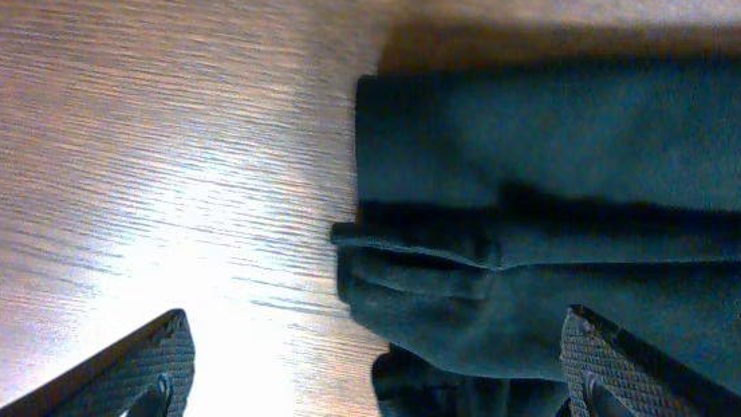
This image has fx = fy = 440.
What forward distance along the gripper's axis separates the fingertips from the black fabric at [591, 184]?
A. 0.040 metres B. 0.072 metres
A
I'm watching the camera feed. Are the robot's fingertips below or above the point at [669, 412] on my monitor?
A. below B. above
B
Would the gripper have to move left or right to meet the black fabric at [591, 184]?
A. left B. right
B
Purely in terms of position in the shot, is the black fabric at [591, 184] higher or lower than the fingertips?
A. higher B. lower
A
